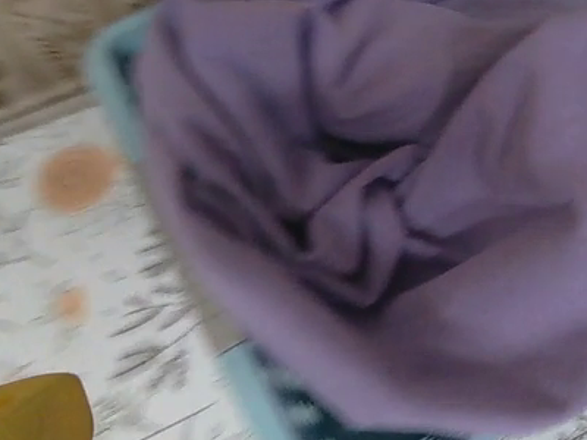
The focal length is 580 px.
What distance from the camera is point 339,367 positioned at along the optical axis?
0.520ft

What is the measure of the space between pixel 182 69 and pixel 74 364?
0.153 metres

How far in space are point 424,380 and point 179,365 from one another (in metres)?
0.143

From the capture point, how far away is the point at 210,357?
274 mm

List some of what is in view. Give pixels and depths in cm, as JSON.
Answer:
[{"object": "t-shirt", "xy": [480, 165], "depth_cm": 19.2}]

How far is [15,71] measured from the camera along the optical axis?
328 millimetres

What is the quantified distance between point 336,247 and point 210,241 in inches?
1.85

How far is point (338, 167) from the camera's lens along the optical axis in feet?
0.702

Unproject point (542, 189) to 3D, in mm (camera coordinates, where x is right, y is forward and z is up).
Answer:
(78, 171, 9)

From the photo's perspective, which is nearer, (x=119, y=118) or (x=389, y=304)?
(x=389, y=304)

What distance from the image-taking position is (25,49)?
0.317 meters

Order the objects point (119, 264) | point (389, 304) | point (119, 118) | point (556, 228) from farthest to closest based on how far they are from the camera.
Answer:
point (119, 264) → point (119, 118) → point (389, 304) → point (556, 228)

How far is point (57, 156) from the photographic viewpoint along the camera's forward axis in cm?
32.3

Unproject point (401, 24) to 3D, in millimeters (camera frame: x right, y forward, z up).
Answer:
(44, 225, 80)

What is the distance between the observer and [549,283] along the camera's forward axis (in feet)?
0.527

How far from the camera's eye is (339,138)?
0.223 meters

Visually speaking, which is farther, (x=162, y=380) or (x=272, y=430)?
(x=162, y=380)

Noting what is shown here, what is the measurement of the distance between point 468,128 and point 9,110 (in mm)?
276
